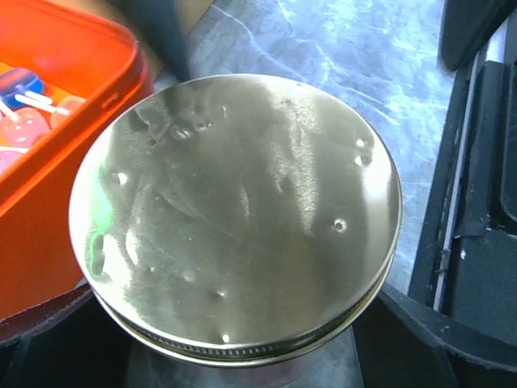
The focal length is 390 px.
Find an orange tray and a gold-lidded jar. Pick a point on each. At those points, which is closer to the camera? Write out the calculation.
Orange tray: pixel (10, 261), depth ≈ 11.6 cm
Gold-lidded jar: pixel (236, 208), depth ≈ 9.2 cm
Comparison: 9.2 < 11.6
Answer: gold-lidded jar
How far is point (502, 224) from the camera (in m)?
0.168
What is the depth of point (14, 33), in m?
0.182
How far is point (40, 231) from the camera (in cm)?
12.2
